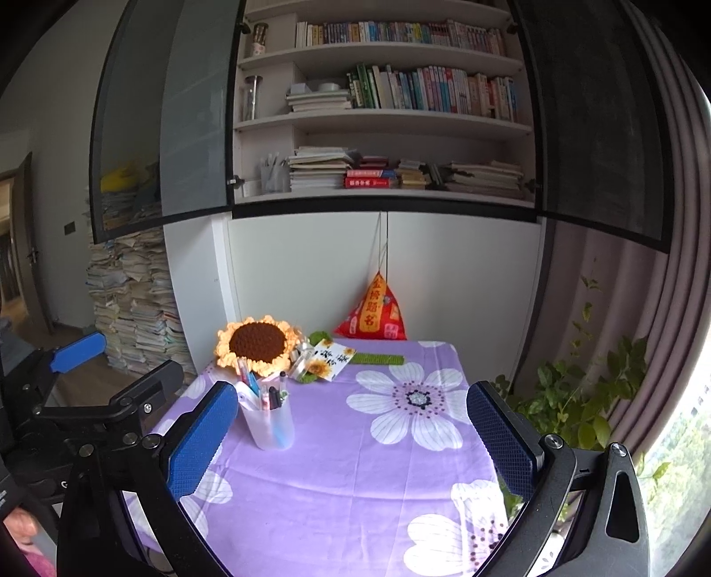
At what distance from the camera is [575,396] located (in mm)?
464

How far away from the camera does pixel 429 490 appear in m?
0.305

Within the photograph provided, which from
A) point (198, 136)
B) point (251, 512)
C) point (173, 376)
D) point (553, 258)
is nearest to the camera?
point (173, 376)

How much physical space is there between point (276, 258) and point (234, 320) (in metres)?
0.288

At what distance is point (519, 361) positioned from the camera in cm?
92.9

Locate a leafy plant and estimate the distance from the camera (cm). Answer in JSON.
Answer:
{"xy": [573, 399], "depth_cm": 43.7}

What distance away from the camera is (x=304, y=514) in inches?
10.86

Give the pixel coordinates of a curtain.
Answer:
(621, 319)

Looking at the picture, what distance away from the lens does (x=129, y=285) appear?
100.9cm

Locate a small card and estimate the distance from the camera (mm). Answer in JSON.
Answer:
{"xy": [333, 357], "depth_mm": 581}

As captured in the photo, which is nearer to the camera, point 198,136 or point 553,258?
point 198,136

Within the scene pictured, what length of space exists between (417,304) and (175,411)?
745mm

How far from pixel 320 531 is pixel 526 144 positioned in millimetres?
1147

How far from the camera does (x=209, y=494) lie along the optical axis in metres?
0.281

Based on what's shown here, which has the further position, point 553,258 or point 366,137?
point 366,137

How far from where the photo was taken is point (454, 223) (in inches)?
30.11

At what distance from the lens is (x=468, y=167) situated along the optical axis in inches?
31.36

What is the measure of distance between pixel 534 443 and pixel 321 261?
2.684 ft

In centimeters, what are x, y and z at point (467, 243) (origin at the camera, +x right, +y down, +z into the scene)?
(35.3, -18.4, 78.4)

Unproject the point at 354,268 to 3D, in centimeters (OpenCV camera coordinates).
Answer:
(0.5, -10.9, 84.8)
